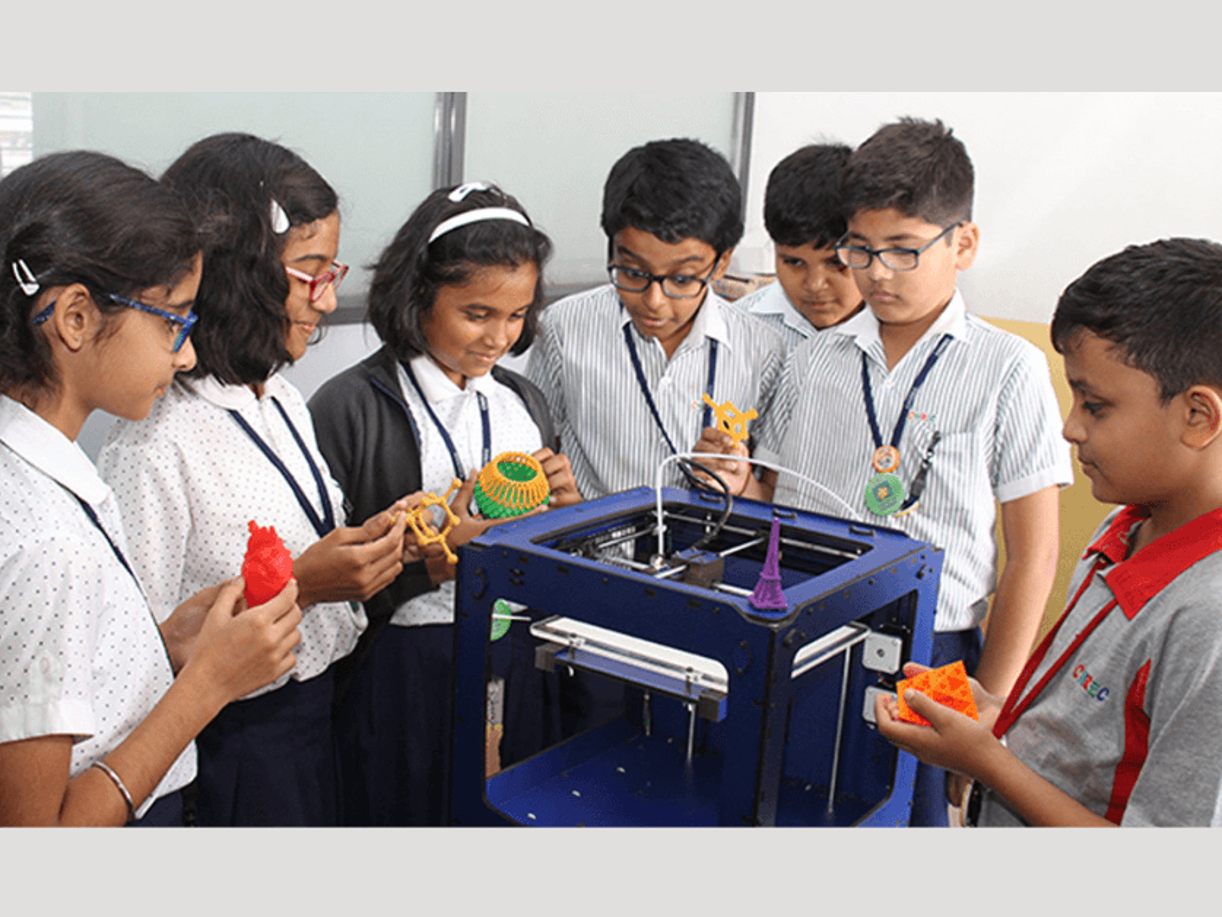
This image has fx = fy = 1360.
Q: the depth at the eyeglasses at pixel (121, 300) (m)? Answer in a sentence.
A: The eyeglasses at pixel (121, 300) sit about 1.11 m away.
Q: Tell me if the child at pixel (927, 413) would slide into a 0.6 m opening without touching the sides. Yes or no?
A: yes
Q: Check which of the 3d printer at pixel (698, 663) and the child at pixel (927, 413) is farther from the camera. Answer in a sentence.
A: The child sits farther back.
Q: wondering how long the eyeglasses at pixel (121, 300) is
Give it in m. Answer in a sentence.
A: It's 0.13 m long.
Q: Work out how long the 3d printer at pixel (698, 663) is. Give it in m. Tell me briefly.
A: 0.42 m, roughly.
